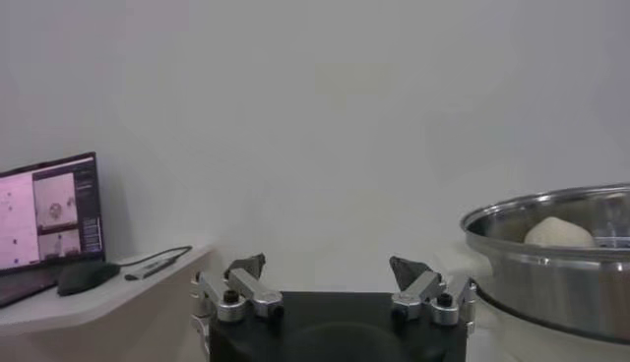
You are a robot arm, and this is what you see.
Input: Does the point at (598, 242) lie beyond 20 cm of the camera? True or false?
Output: true
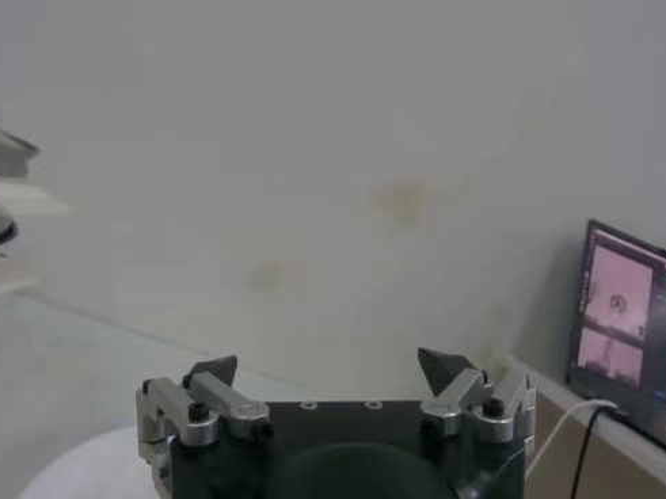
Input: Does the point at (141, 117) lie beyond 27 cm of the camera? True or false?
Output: true
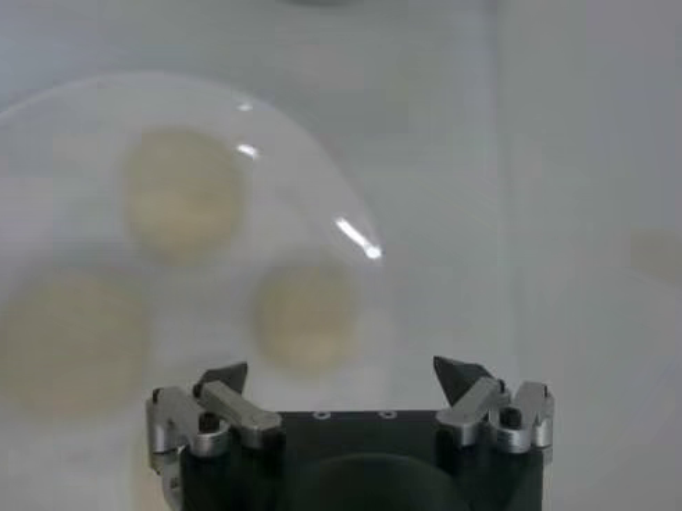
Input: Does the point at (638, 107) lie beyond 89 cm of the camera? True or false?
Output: false
